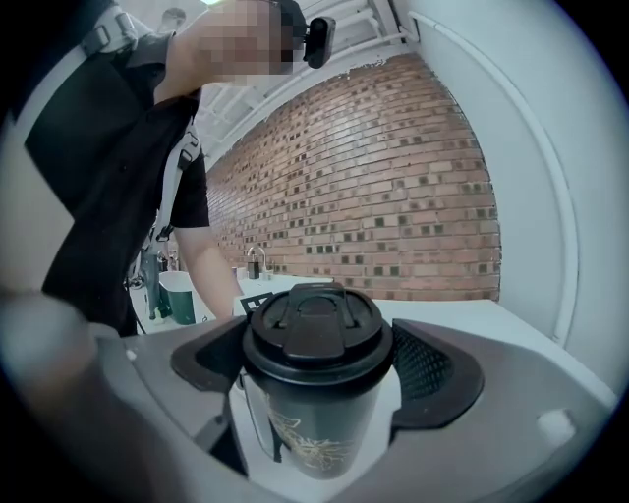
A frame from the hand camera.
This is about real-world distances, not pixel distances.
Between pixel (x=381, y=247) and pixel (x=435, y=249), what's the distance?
approximately 24.4 centimetres
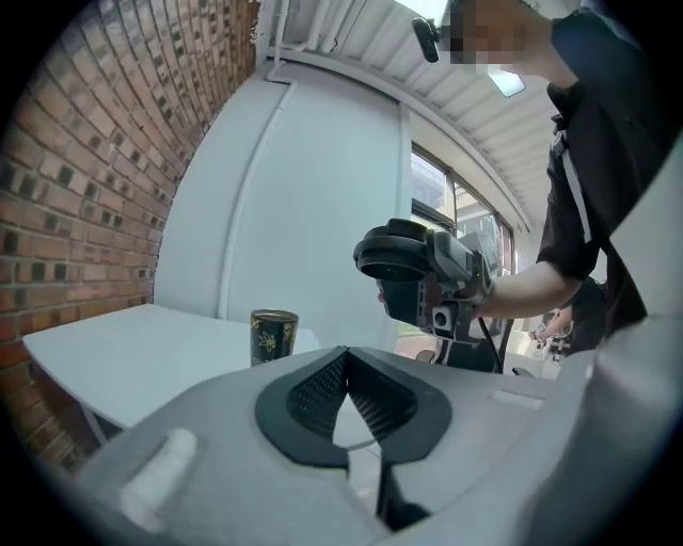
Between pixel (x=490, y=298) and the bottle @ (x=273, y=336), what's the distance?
approximately 31.0 centimetres
